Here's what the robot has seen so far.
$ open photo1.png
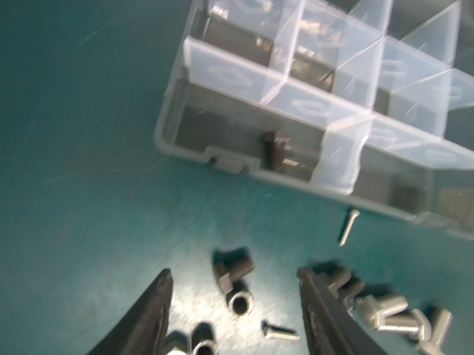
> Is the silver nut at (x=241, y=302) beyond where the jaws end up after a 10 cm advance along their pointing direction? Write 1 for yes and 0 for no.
0
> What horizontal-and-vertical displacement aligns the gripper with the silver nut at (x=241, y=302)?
Needs 0.7 cm right and 9.2 cm down to point at the silver nut at (x=241, y=302).
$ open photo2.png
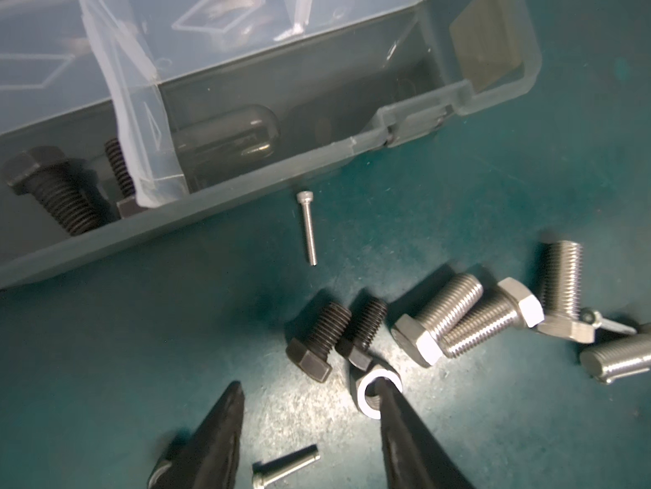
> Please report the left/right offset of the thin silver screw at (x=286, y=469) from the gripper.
Just about 1.1 cm left.
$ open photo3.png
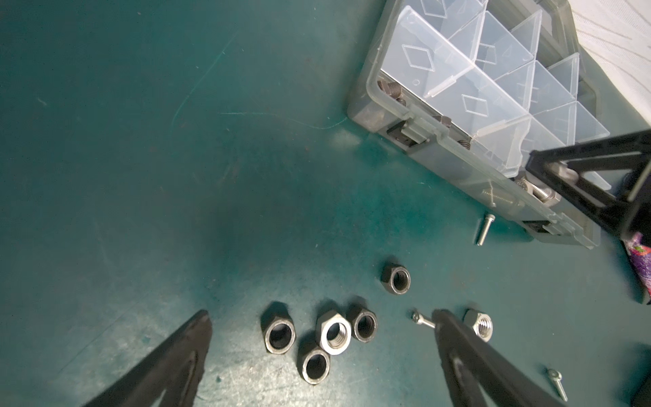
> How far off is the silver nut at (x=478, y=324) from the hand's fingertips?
Looks like 20.2 cm.
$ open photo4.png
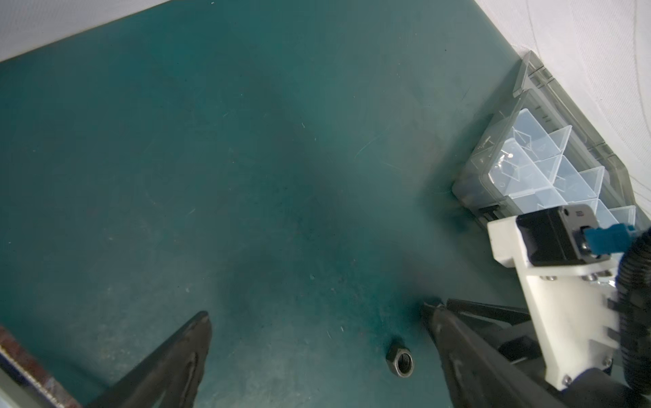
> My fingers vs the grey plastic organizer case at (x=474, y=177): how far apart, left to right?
16.9 cm right, more or less.
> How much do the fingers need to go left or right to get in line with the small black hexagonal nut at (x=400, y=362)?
That's 7.1 cm right.
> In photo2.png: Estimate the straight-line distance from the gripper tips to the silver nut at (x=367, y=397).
Around 6.3 cm to the silver nut at (x=367, y=397).
